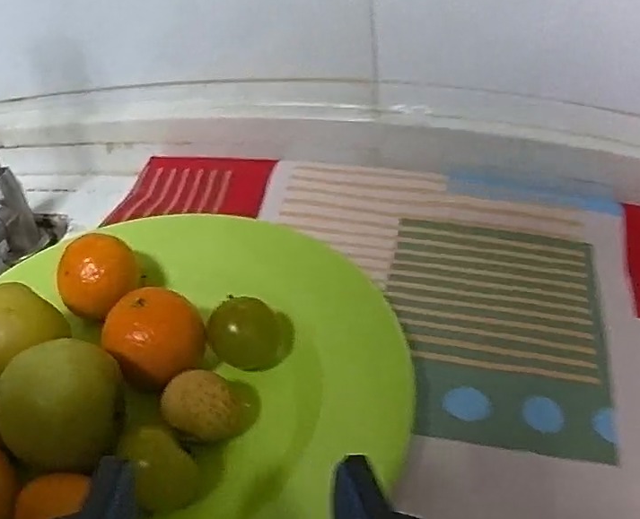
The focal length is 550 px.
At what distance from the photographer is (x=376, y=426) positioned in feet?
0.586

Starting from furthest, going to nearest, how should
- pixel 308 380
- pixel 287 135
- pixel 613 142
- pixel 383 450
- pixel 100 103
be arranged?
pixel 100 103 → pixel 287 135 → pixel 613 142 → pixel 308 380 → pixel 383 450

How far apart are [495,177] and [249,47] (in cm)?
16.5

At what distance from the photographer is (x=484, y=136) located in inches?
11.98

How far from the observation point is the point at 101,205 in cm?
34.7

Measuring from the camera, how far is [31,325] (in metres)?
0.186

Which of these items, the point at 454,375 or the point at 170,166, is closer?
the point at 454,375

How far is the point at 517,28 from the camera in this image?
27.3 centimetres

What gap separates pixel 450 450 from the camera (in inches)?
7.42

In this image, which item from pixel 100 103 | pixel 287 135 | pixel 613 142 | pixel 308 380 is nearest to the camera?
pixel 308 380

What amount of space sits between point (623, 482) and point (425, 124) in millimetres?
216

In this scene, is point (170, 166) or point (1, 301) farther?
point (170, 166)

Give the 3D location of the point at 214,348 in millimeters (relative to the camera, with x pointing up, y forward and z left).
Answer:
(-34, 210, 41)

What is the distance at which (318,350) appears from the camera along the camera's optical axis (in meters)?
0.215

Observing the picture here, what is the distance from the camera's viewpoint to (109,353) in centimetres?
17.7

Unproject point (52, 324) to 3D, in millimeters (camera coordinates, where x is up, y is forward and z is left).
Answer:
(-24, 193, 102)

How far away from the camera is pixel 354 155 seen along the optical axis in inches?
13.02

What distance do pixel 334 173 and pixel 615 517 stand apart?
0.237 meters

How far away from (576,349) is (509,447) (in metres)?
0.065

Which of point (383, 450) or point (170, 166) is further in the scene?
point (170, 166)

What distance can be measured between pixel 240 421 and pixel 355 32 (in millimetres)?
224

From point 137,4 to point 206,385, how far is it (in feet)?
0.844

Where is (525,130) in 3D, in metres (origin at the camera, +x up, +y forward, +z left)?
(0.076, 0.301, -0.120)
